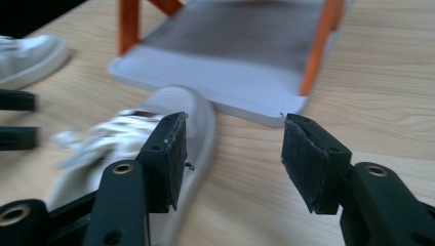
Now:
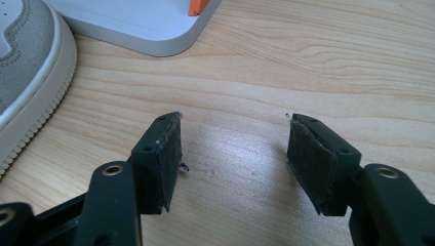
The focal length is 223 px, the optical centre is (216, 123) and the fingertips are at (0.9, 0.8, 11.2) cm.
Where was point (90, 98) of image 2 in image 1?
[231, 160]
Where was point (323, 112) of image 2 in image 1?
[431, 178]
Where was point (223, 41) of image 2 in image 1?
[326, 113]
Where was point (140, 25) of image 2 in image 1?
[261, 104]
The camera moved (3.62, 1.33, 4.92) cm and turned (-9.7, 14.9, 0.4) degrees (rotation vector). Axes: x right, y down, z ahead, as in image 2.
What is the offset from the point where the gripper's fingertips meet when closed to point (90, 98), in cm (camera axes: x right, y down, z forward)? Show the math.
Same point in image 1: (231, 160)
Lens distortion: small
With the camera's turn undone = (231, 160) rotated by (9.7, -14.9, -0.4) degrees = (173, 122)
Shift in x = 173 - 90 = 83 px
Pixels from centre = 173 - 216 = -43 px
Depth = (focal length * move right - pixels from centre * move ahead) / shift = (223 * 3.62 - (-43) * 4.92) / 83 = (807.26 - (-211.56)) / 83 = 1018.82 / 83 = 12.3 cm
Right of the camera = (x - centre x) * depth / focal length = (90 - 216) * 12.3 / 223 = -6.9 cm
Down from the camera = (y - centre y) * depth / focal length = (98 - 123) * 12.3 / 223 = -1.4 cm
From the fingertips = (right, down, depth) - fingertips = (-6.9, -1.4, 12.3) - (0.9, 0.8, 11.2) = (-7.8, -2.2, 1.1) cm
Between the fingers? no
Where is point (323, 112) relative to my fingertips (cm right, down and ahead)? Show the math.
Same point in image 1: (431, 178)
Lens distortion: small
With the camera's turn undone = (431, 178) rotated by (9.7, -14.9, -0.4) degrees = (337, 132)
Shift in y = 132 - 112 = 20 px
Pixels from centre = 132 - 123 = 9 px
Depth = (focal length * move down - pixels from centre * move ahead) / shift = (223 * 1.33 - 9 * 4.92) / 20 = (296.59 - 44.28) / 20 = 252.31 / 20 = 12.6 cm
Right of the camera = (x - centre x) * depth / focal length = (323 - 216) * 12.6 / 223 = 6.0 cm
Down from the camera = (y - centre y) * depth / focal length = (112 - 123) * 12.6 / 223 = -0.6 cm
From the fingertips = (right, down, depth) - fingertips = (6.0, -0.6, 12.6) - (0.9, 0.8, 11.2) = (5.1, -1.4, 1.4) cm
Between the fingers? no
